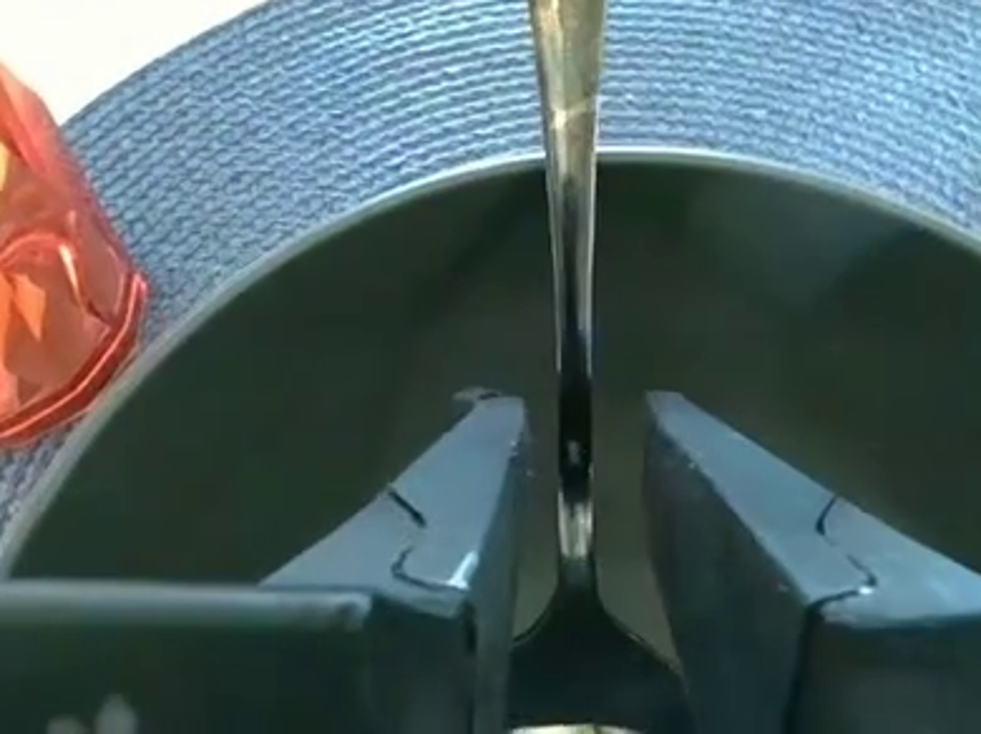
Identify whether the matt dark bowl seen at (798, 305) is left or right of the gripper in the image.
Confirmed: right.
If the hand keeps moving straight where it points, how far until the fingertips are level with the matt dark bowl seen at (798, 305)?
Approximately 0.015 metres.
